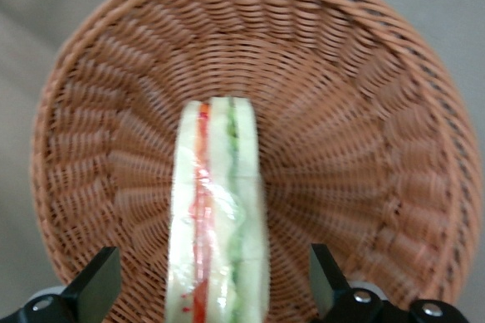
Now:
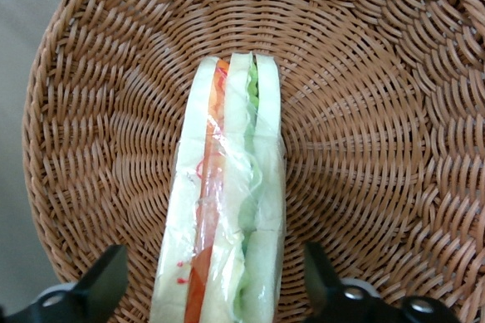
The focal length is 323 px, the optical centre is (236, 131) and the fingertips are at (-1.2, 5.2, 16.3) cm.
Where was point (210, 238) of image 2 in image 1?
[206, 272]
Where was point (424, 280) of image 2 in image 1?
[393, 278]
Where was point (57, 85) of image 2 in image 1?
[58, 135]
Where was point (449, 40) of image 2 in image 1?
[394, 79]
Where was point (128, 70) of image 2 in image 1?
[120, 112]
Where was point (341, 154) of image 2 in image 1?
[314, 177]
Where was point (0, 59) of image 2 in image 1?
out of view
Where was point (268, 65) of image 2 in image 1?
[244, 107]
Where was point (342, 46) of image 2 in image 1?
[307, 81]
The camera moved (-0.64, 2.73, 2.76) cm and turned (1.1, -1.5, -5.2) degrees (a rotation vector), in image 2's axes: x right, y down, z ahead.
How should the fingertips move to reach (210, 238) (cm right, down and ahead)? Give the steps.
Same point in image 1: (206, 272)
Lens distortion: small
Without the rotation = (206, 272) rotated by (-1.1, 1.5, 5.2) degrees = (201, 276)
Shift in y = 276 - 238 = 38 px
Pixels from centre = 276 - 131 = 145 px
Depth = (focal length · move down - pixels from centre · move ahead) / shift = (323 · 2.73 - 145 · 2.76) / 38 = (881.79 - 400.2) / 38 = 481.59 / 38 = 12.7 cm
Right of the camera = (x - centre x) · depth / focal length = (210 - 236) · 12.7 / 323 = -1.0 cm
Down from the camera = (y - centre y) · depth / focal length = (238 - 131) · 12.7 / 323 = 4.2 cm
From the fingertips = (right, down, depth) - fingertips = (-1.0, 4.2, 12.7) - (-1.2, 5.2, 16.3) = (0.2, -1.0, -3.6) cm
Between the fingers? maybe
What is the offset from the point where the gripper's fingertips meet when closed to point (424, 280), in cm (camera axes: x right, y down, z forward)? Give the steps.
Same point in image 1: (393, 278)
Lens distortion: small
Without the rotation = (393, 278) rotated by (-1.1, 1.5, 5.2) degrees = (390, 302)
Shift in x = 390 - 424 = -34 px
Pixels from centre = 390 - 236 = 154 px
Depth = (focal length · move right - pixels from centre · move ahead) / shift = (323 · (-0.64) - 154 · 2.76) / (-34) = (-206.72 - 425.04) / (-34) = -631.76 / (-34) = 18.6 cm
Right of the camera = (x - centre x) · depth / focal length = (424 - 236) · 18.6 / 323 = 10.8 cm
Down from the camera = (y - centre y) · depth / focal length = (280 - 131) · 18.6 / 323 = 8.6 cm
From the fingertips = (right, down, depth) - fingertips = (10.8, 8.6, 18.6) - (-1.2, 5.2, 16.3) = (12.0, 3.4, 2.3) cm
Between the fingers? no
